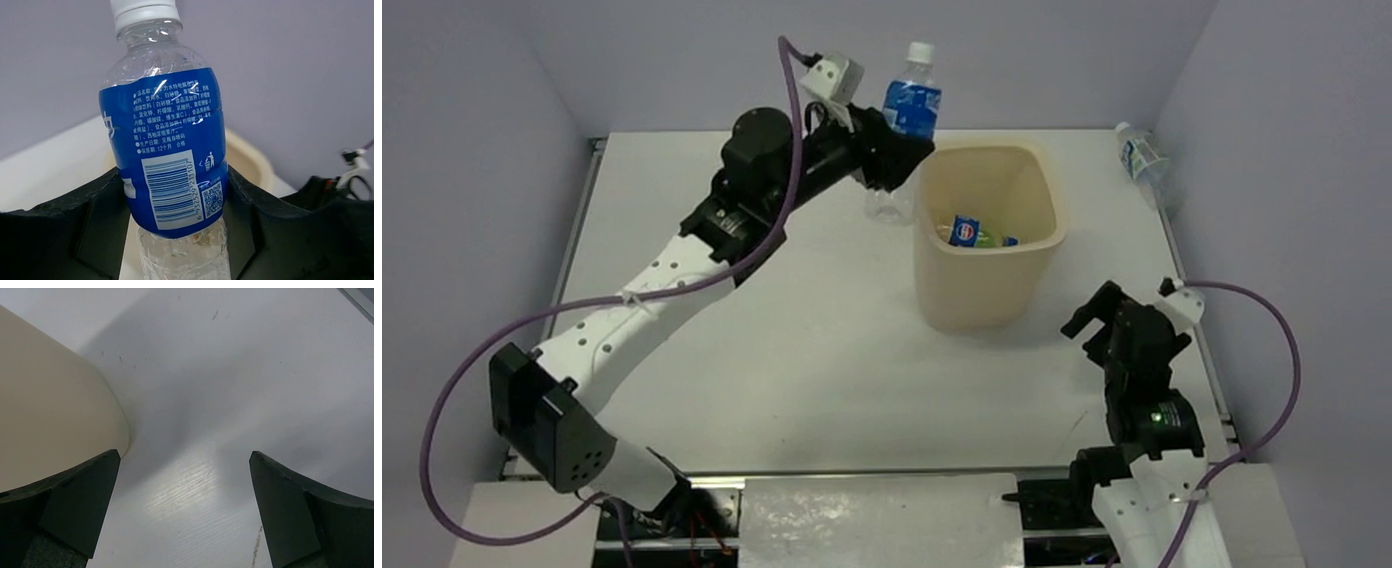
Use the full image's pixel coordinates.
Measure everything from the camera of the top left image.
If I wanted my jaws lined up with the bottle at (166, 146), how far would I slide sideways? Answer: 0.2 centimetres left
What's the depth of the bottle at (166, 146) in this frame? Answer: approx. 9.7 centimetres
